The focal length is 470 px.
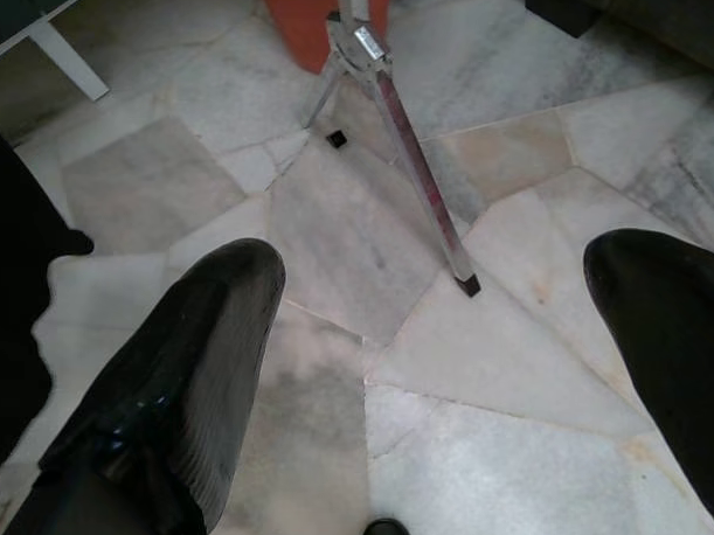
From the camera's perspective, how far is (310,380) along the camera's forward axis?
67.2cm

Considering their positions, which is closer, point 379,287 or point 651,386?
point 651,386

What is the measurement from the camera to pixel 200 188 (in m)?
0.809

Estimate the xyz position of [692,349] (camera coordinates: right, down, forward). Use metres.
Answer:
(0.050, 0.012, 0.070)

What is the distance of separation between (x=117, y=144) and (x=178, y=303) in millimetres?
920

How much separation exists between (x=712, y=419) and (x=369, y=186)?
28.18 inches

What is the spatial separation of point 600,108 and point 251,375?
2.831 ft

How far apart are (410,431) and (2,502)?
57.5 centimetres

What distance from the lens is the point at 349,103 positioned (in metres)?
0.826

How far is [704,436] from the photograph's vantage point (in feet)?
0.231

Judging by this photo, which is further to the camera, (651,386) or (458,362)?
(458,362)

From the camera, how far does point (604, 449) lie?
23.71 inches

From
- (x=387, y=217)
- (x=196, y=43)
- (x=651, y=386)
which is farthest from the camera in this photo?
(x=196, y=43)

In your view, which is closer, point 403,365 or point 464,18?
point 403,365

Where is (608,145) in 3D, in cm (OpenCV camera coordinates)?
(40.4, -19.6, 75.4)

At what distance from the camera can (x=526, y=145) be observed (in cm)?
76.6

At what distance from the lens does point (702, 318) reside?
68 mm

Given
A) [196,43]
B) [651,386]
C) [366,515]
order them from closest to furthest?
[651,386], [366,515], [196,43]

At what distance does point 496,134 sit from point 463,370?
39.2cm

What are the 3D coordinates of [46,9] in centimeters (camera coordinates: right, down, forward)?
(-45.0, -37.3, 68.2)

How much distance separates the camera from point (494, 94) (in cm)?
80.8

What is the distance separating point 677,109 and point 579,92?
156mm

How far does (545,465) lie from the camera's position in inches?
23.74
